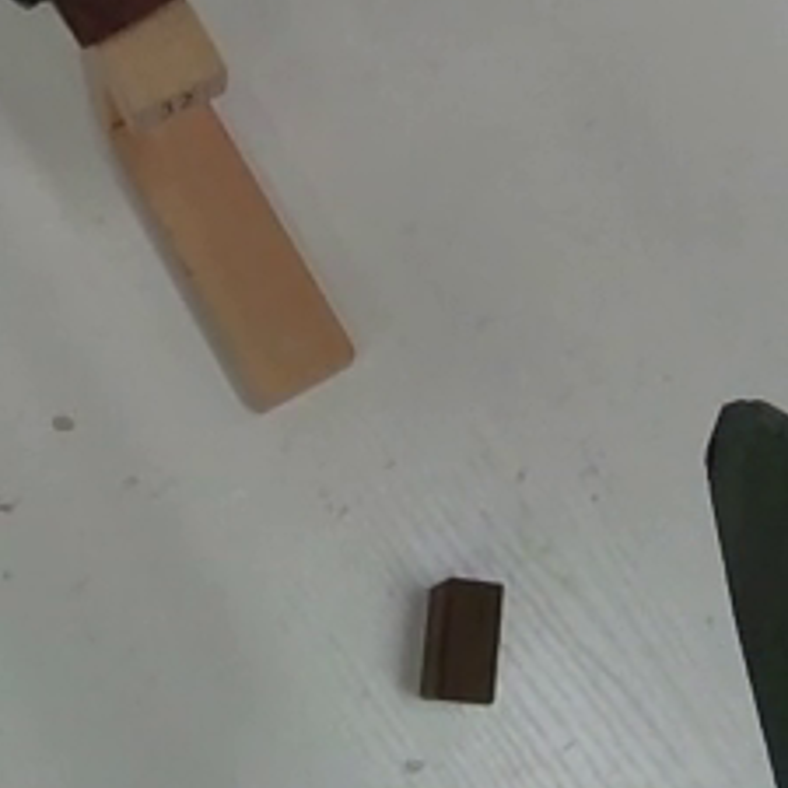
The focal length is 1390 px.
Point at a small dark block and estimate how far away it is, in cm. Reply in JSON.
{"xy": [467, 604], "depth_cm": 34.7}
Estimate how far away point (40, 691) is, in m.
0.355
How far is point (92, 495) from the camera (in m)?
0.371
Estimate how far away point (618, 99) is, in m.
0.421
